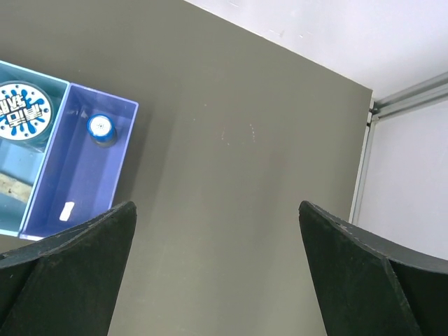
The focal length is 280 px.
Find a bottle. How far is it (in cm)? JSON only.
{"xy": [102, 127], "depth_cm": 30.3}
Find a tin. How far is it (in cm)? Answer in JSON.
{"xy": [21, 112], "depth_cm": 27.6}
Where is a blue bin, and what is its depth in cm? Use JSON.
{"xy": [18, 161], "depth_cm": 33.2}
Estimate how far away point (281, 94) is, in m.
0.450
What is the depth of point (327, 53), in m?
0.447
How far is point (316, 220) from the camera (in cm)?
12.5
